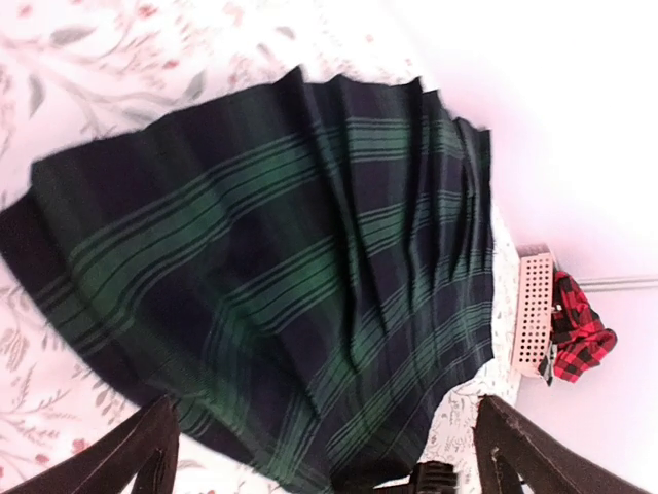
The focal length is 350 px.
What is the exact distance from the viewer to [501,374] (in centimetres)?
62.3

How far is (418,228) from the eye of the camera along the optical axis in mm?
362

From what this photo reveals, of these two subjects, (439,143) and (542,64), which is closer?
(439,143)

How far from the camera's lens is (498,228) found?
644 millimetres

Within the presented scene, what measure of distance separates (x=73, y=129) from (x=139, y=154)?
5.4 centimetres

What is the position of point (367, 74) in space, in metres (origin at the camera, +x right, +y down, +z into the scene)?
(0.047, -0.190, 0.365)

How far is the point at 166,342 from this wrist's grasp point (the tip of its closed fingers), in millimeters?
101

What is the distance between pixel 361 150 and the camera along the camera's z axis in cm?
28.9

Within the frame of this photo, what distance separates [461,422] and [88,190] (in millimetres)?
558

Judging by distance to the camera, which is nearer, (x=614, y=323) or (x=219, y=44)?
(x=219, y=44)

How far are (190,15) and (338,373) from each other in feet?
0.991

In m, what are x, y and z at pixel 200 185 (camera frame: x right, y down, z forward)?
(-0.071, -0.032, 0.189)

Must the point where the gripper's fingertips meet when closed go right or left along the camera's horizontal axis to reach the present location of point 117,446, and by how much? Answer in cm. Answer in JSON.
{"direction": "left", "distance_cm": 4.9}

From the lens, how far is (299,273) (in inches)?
9.80

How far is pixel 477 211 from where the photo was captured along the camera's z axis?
0.471 meters

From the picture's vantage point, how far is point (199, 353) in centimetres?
17.4

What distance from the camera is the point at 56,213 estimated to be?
0.396 ft

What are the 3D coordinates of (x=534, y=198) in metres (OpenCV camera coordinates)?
(0.429, -0.091, 0.632)

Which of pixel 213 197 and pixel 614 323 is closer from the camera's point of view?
pixel 213 197

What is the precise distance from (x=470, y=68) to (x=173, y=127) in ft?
1.526

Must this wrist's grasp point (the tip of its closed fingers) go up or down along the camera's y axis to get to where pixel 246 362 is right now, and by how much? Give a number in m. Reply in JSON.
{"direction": "down", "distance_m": 0.023}

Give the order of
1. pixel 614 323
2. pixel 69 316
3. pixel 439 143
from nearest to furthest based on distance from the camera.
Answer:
pixel 69 316 < pixel 439 143 < pixel 614 323

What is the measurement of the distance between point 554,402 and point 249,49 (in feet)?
3.188

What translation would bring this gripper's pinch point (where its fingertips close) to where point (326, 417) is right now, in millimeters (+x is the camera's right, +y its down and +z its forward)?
(0, 86, 159)

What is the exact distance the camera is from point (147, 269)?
0.157 meters

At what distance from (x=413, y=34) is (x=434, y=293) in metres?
0.373

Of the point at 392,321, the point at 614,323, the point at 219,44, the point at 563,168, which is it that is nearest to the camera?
the point at 219,44
